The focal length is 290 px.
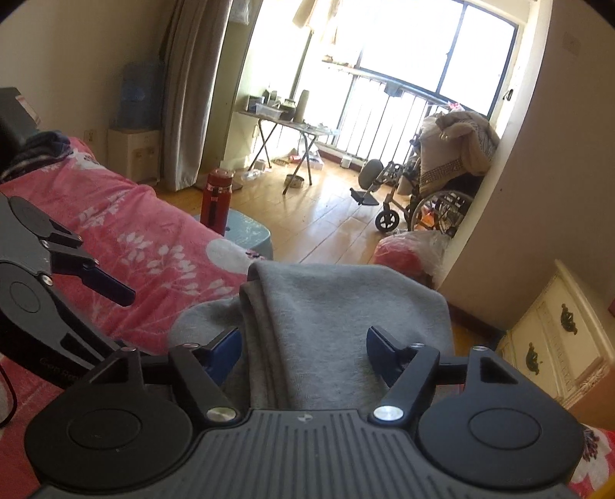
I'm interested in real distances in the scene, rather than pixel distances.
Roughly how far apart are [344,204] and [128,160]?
4.718 feet

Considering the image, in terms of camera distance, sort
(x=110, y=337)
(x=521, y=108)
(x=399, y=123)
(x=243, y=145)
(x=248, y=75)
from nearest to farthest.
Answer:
(x=110, y=337) < (x=521, y=108) < (x=248, y=75) < (x=243, y=145) < (x=399, y=123)

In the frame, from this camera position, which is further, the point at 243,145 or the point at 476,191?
the point at 243,145

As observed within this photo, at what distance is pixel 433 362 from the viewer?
7.9 centimetres

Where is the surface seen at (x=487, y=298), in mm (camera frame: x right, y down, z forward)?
(814, 152, 1098)

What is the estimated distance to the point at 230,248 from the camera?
39.3cm

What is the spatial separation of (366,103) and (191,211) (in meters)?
2.073

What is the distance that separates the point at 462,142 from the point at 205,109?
1.302 metres

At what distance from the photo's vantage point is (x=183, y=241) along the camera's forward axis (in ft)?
1.202

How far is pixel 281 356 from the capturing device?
0.135 metres

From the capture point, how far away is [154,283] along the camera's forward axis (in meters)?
0.293

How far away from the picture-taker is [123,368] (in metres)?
0.074

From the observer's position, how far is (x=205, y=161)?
70.20 inches

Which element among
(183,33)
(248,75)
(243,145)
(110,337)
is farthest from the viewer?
(243,145)

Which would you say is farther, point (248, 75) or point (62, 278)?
point (248, 75)

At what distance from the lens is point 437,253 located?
1.349 metres

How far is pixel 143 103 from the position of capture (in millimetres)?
1131

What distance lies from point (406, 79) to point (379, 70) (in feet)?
0.936

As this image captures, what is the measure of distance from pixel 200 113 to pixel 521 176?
152.8 centimetres

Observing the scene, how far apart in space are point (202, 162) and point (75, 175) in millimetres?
1480

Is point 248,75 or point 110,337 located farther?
point 248,75

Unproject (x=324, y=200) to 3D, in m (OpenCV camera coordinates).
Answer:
(0.130, -0.442, 1.956)

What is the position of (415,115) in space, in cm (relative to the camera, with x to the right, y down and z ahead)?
(103.4, -141.7, 231.5)
